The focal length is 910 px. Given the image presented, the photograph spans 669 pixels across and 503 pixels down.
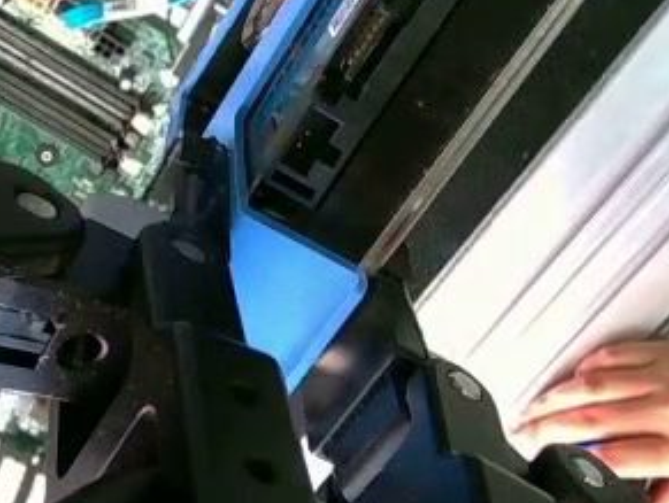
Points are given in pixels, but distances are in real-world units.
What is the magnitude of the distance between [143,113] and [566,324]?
0.824 feet

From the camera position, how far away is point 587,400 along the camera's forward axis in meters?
0.490

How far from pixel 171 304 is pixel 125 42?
1.075ft

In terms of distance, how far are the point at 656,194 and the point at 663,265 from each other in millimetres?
41

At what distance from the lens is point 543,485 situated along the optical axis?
122 mm

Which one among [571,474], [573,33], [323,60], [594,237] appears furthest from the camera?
[594,237]

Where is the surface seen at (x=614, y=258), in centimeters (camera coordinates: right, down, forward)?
(14.3, 0.4, 48.7)

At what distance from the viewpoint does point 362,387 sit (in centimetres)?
13.5

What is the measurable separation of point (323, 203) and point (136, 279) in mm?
47

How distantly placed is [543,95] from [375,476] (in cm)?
16.6

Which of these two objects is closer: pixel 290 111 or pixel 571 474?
pixel 571 474

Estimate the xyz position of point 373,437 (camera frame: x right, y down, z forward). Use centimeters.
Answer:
(0.5, 2.6, 12.8)

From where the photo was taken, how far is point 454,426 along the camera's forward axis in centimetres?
11.4

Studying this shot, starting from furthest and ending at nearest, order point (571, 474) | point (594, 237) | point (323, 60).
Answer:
point (594, 237), point (323, 60), point (571, 474)

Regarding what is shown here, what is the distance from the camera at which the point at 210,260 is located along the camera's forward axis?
0.376 feet

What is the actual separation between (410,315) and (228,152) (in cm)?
4.3

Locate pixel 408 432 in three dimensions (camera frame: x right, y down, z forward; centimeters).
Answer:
(1.0, 2.4, 12.1)

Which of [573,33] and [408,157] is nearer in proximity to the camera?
[408,157]

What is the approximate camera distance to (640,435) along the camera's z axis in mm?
479

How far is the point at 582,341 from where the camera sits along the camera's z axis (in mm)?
507

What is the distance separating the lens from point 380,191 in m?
0.148

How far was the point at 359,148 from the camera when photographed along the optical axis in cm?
14.6
